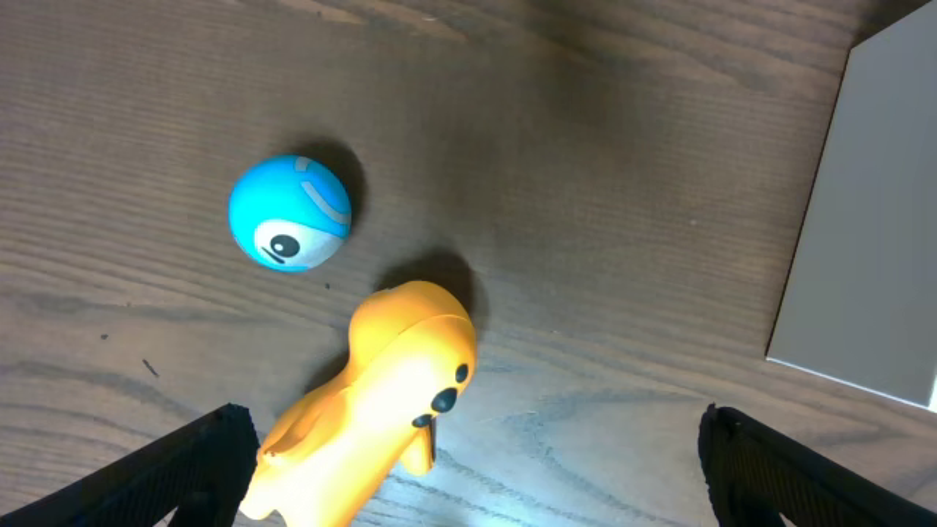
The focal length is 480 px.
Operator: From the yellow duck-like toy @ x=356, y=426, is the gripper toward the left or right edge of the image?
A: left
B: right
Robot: B
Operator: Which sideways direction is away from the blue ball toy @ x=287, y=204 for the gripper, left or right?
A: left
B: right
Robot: B
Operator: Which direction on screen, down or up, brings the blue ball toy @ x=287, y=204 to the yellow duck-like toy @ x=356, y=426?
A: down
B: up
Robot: A
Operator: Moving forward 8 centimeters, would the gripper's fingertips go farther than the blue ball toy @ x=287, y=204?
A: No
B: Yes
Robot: A
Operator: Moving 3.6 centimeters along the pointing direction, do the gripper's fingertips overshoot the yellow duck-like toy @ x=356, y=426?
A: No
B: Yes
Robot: A
